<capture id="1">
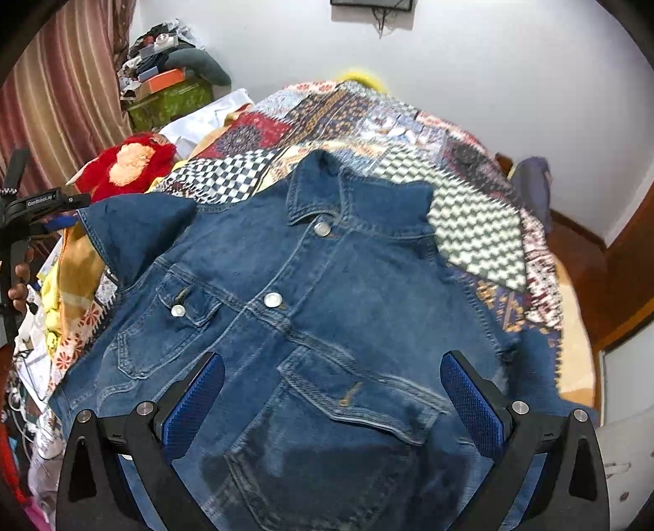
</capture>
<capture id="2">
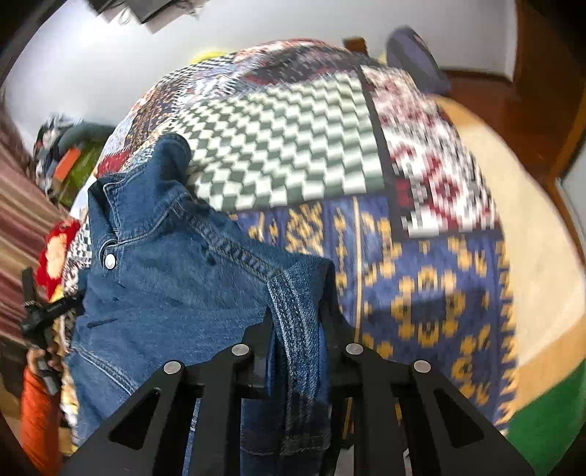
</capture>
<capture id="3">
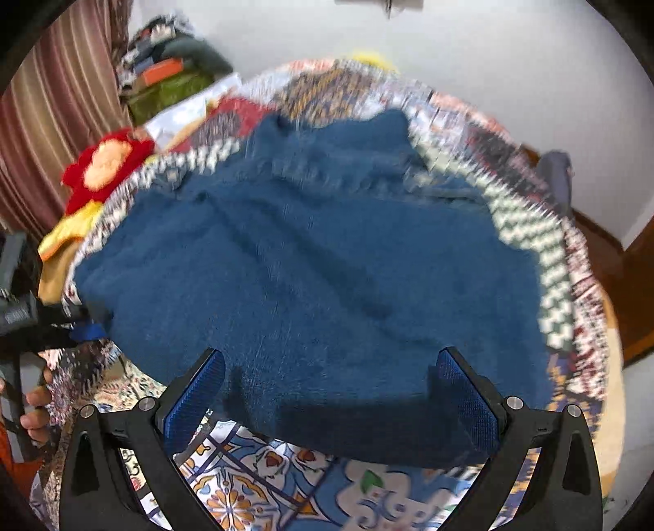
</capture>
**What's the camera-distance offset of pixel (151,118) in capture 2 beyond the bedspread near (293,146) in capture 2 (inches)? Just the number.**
7.9

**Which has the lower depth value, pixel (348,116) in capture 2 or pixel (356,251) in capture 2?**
pixel (356,251) in capture 2

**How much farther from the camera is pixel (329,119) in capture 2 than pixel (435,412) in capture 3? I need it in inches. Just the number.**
2.8

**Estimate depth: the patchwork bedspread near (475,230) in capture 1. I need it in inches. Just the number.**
13.5

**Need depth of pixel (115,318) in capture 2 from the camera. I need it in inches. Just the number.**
6.0

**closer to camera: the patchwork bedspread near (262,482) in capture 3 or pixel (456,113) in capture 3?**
patchwork bedspread near (262,482) in capture 3

